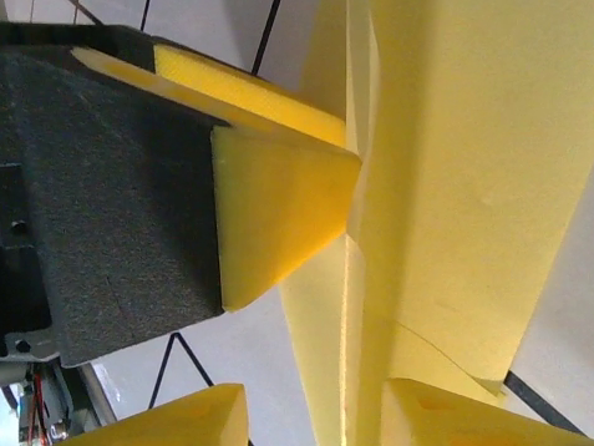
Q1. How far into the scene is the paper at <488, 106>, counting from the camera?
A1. 11.7 cm

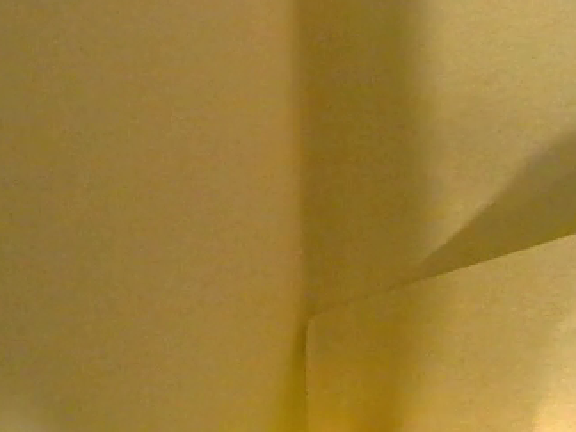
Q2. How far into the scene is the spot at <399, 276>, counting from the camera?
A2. 8.2 cm

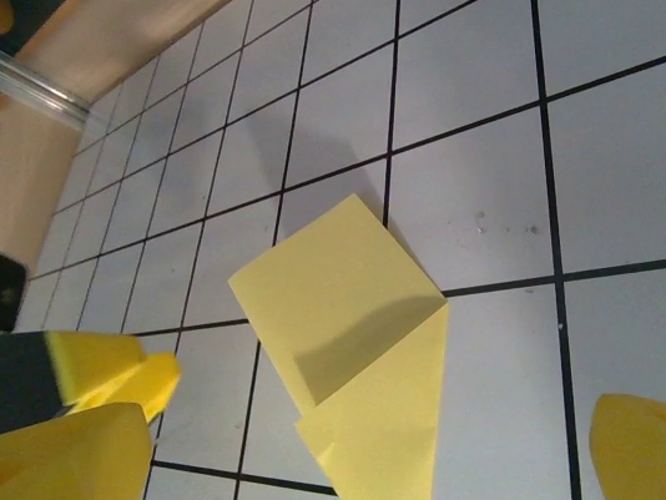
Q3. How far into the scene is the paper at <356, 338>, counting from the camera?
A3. 27.1 cm

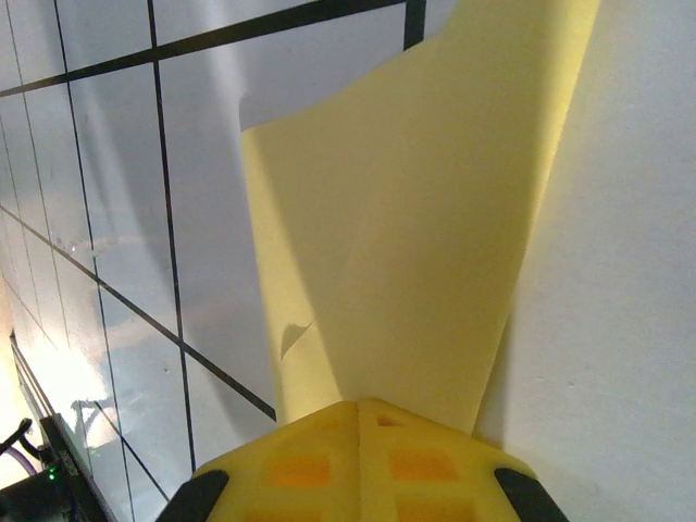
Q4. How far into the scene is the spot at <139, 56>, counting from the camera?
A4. 14.1 cm

